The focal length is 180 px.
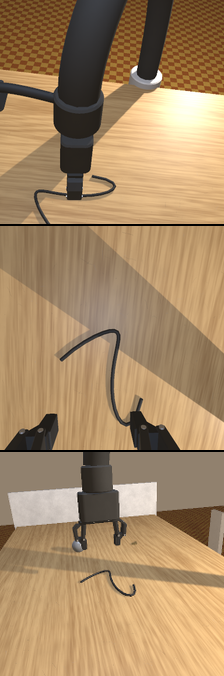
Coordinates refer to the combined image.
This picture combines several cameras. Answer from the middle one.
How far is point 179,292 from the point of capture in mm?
251

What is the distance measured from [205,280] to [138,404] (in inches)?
8.17

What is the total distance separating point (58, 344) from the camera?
259 mm

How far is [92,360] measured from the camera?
0.266 metres

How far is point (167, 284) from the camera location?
24.8cm

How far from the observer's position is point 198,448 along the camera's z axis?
308mm

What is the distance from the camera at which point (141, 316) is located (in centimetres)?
25.6

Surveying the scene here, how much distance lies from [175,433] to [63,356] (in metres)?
0.227

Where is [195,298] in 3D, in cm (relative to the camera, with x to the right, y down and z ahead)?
(11.8, -5.6, 25.4)

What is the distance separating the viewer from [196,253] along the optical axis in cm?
24.1

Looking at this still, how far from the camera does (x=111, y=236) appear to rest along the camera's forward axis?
9.12 inches

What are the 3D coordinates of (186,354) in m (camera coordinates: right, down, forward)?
(0.112, 0.025, 0.271)

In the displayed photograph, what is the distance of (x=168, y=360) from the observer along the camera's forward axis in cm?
27.2

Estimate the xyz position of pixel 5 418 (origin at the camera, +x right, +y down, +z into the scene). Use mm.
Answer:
(-174, 133, 281)

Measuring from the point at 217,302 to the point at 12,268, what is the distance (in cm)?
29.0
